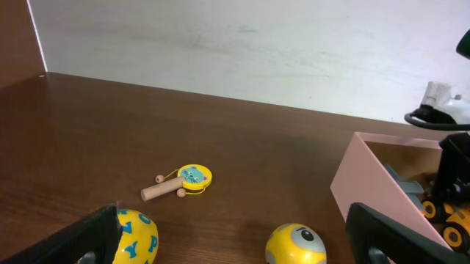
Operator: Would swinging the camera left bring the wooden handle closer to the middle of the image?
a: yes
b: no
Robot: a
Operator: Suppose a hand presses on the camera-view left side of the wooden handle and shoves it sideways; will the wooden handle go away from the gripper or toward the gripper?
a: away from the gripper
b: toward the gripper
Robot: b
Operator: Is 'go right' good advice for getting the gripper to the yellow one-eyed egg seen at (x=294, y=246), judging by the camera view?
a: yes
b: no
Robot: a
